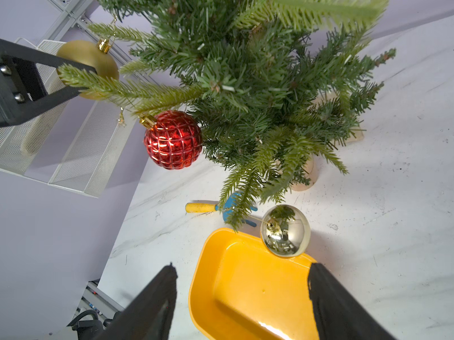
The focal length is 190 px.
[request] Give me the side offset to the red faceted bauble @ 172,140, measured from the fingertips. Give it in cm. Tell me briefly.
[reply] About 6.6cm left, I think.
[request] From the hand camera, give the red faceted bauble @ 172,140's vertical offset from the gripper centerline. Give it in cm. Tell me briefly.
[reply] Jog 2.7cm up.
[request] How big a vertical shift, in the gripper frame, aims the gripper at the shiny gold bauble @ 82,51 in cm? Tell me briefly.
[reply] Jog 10.0cm up.
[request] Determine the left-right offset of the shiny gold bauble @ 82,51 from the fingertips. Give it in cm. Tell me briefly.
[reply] Close to 17.3cm left.
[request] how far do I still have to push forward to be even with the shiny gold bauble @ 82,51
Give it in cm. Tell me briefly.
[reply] About 17.1cm along the axis.
